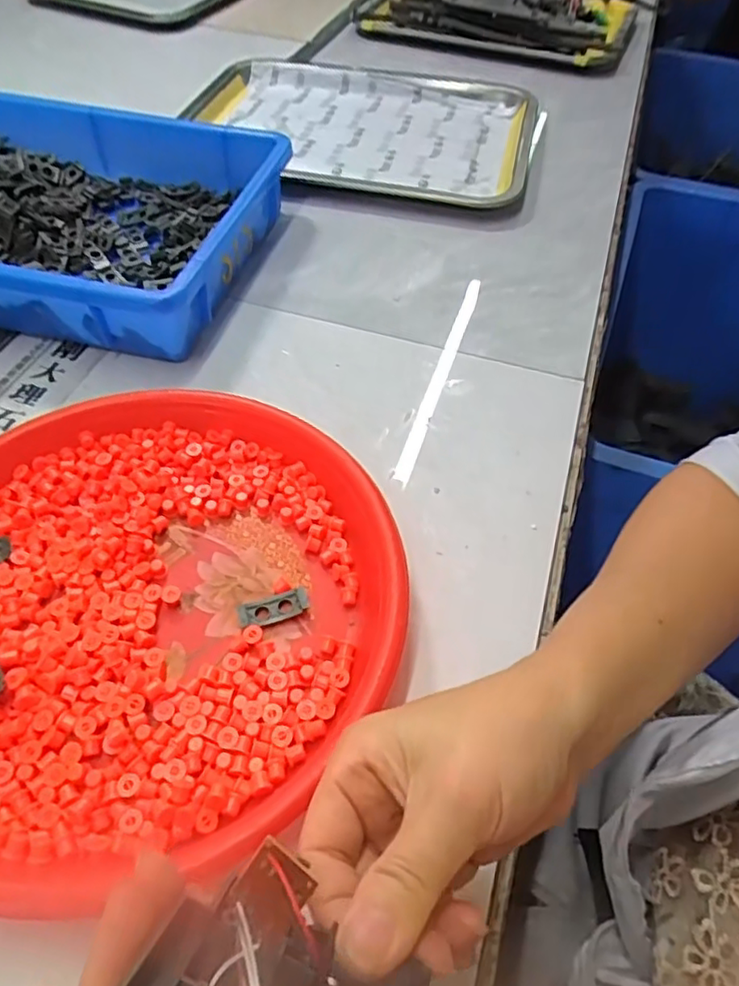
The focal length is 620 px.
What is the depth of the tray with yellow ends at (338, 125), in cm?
62.2
